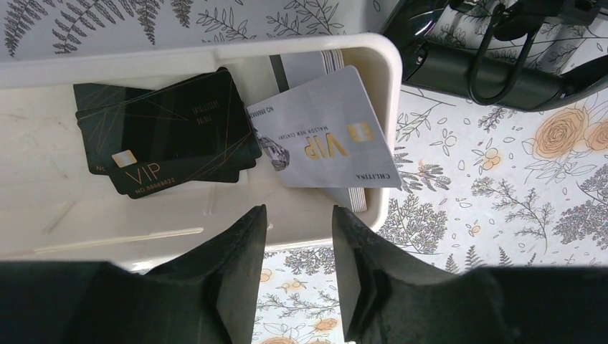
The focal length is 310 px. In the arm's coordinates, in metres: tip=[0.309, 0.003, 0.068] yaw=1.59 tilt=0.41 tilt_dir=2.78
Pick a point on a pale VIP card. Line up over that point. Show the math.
Pale VIP card: at (315, 122)
Spot straight below the gripper: (292, 180)
Offset right in the picture: about 0.009 m
Offset up in the picture: about 0.042 m
Picture right, in the arm's axes = (cos(yaw), sin(yaw)) = (cos(1.59), sin(1.59)) = (-0.019, 1.000)
Picture up, in the arm's axes = (-sin(yaw), cos(yaw)) = (-1.000, -0.019)
Move = offset right * picture right + offset up * picture up = 0.009 * (-0.019, 1.000) + 0.042 * (-1.000, -0.019) = (-0.042, 0.008) m
Goal = tip + move = (0.309, 0.003) + (-0.042, 0.008) = (0.267, 0.011) m
Distance to move = sqrt((-0.042)^2 + 0.008^2) = 0.043 m
Lined up before moving (within 0.02 m)? 0.043 >= 0.02, so no
